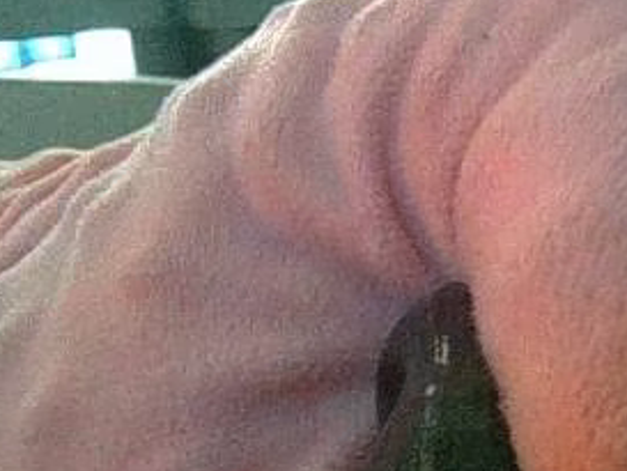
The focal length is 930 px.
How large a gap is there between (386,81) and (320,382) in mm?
35

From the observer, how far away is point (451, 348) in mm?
77

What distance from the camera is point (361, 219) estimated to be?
10.8 cm

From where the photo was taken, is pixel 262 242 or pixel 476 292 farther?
pixel 262 242

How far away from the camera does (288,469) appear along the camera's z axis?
9.7 cm

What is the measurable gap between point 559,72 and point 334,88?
33 mm

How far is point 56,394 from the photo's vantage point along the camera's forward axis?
0.110 m

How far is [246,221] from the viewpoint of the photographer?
0.376 ft

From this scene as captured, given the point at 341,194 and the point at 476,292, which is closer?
the point at 476,292

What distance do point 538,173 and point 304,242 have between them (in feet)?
0.123

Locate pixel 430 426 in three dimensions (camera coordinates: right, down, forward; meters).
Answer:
(0.008, 0.014, 0.066)

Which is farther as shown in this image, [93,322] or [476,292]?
[93,322]

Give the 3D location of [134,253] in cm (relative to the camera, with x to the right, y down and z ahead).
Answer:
(-2.1, 0.2, 11.6)

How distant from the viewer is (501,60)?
99 mm

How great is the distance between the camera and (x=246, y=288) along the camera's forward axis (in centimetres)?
11.0

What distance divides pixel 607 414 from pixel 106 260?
0.073 m

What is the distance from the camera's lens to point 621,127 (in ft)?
0.253

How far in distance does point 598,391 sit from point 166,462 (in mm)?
52

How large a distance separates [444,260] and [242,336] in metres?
0.025

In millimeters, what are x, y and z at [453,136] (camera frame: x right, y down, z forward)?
(15, -11, 100)

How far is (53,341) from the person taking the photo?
0.116 metres
